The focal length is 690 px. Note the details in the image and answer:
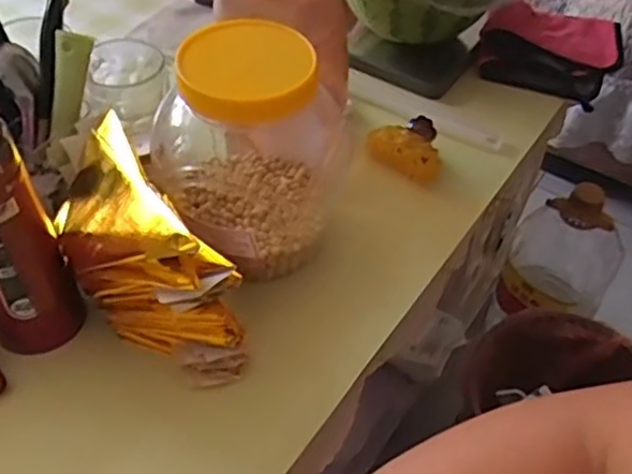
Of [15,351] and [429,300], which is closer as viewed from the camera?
[15,351]

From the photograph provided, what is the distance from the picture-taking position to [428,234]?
0.635 m

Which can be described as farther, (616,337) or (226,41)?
(616,337)

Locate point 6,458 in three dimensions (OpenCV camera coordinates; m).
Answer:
(-0.222, 0.161, 0.512)

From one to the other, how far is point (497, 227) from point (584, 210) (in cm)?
11.3

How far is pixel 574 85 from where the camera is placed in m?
0.758

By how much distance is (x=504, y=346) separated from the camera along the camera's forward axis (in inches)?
33.01

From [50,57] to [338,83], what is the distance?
23.9cm

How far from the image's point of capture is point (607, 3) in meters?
1.096

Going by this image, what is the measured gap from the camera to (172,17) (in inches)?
32.97

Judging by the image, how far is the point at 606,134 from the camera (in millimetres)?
1189

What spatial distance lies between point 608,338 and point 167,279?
579 millimetres

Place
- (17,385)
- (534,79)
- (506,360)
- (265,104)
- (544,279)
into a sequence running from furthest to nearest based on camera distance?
(544,279)
(506,360)
(534,79)
(17,385)
(265,104)

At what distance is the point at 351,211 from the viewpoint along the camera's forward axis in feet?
2.098

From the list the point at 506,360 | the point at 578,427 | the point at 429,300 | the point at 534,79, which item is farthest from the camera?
the point at 506,360

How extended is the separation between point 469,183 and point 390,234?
96mm

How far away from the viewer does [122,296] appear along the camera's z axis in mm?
498

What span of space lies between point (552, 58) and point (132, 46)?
44.4 centimetres

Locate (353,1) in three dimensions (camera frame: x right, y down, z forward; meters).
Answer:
(0.041, -0.250, 0.736)

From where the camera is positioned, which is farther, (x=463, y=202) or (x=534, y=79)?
(x=534, y=79)

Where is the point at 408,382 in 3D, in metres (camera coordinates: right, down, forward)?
(0.126, 0.198, 0.920)

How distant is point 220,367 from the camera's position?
511 mm

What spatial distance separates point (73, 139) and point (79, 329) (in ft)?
0.479
